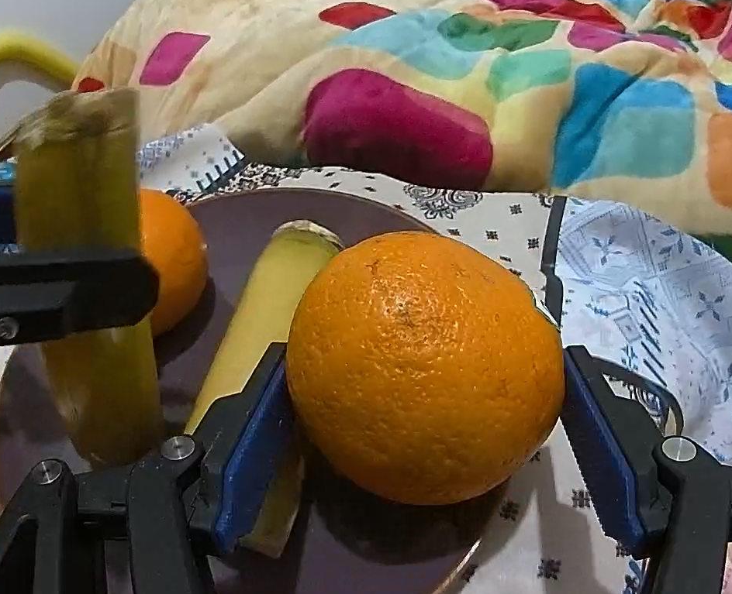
[INFO] distance camera to the point at column 688, row 154: 301 millimeters
[INFO] large orange in view: yes
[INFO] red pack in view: no
